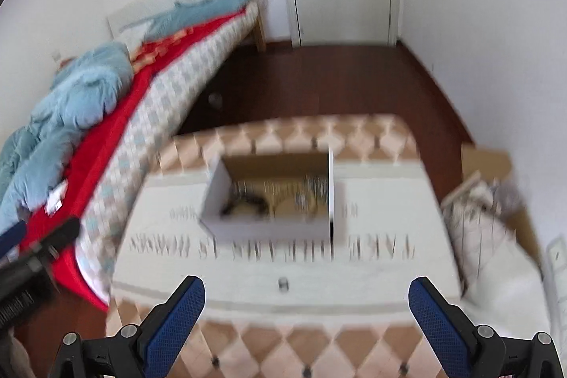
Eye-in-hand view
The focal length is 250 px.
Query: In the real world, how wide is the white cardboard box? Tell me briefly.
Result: Roughly 0.136 metres.
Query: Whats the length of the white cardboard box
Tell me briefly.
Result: 0.195 metres end to end.
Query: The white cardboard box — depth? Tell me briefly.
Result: Somewhere near 0.323 metres.
